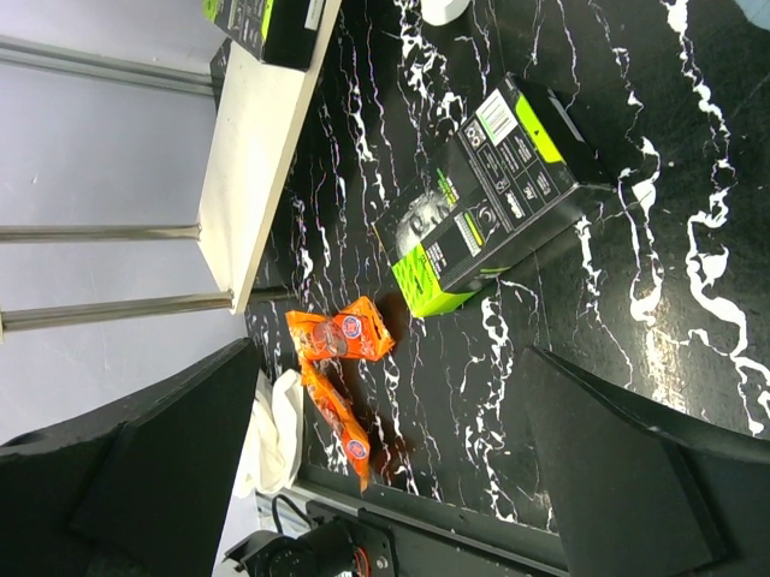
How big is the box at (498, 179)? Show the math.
Physical size ≈ 18.3 cm
Opposite edges: (387, 254), (575, 128)
Size in the image = √((575 - 387)² + (254 - 128)²) = 226 px
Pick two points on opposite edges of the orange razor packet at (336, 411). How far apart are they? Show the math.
Physical size ≈ 15.4 cm
Opposite edges: (310, 363), (368, 472)
Size in the image = √((368 - 310)² + (472 - 363)²) = 123 px
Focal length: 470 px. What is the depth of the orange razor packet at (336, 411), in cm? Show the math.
Distance = focal length × physical size / size in the image = 470 × 15.4 / 123 = 58.8 cm
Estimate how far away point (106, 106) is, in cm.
77.9
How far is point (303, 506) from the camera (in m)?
0.72
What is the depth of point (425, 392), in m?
0.49
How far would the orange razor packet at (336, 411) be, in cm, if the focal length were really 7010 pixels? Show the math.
Distance = focal length × physical size / size in the image = 7010 × 15.4 / 123 = 877.7 cm
